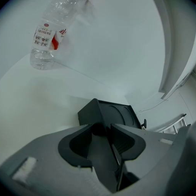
How far from the camera would you say point (77, 87) is?
Answer:
That's 21.0 cm.
What's the camera depth reading for point (150, 110)?
Answer:
Point (150, 110) sits about 139.7 cm away.
depth from camera for point (113, 97)
Answer:
Close to 38.7 cm.
I'm trying to figure out how much farther back point (89, 121) is than point (68, 132). Any idea?
Answer:
Estimated 5.0 cm.
